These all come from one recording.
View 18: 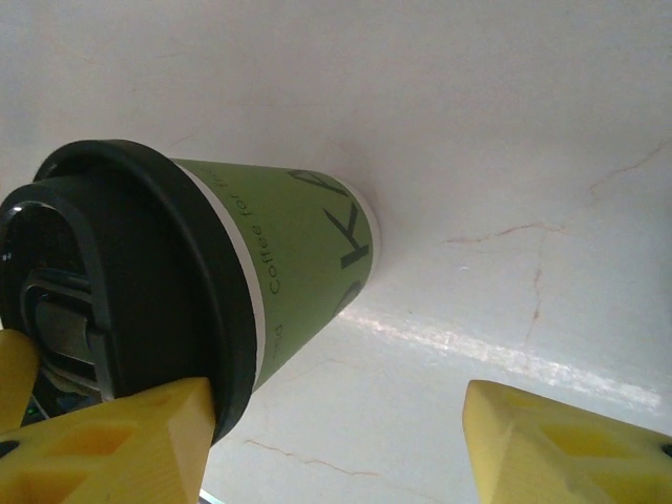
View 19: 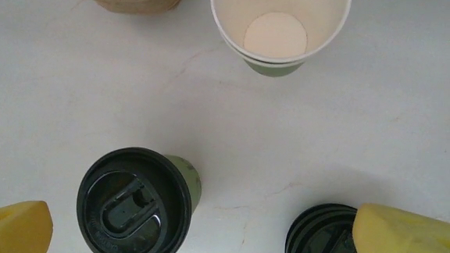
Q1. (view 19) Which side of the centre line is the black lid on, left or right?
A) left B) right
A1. A)

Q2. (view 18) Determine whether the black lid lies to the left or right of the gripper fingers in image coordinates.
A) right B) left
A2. B)

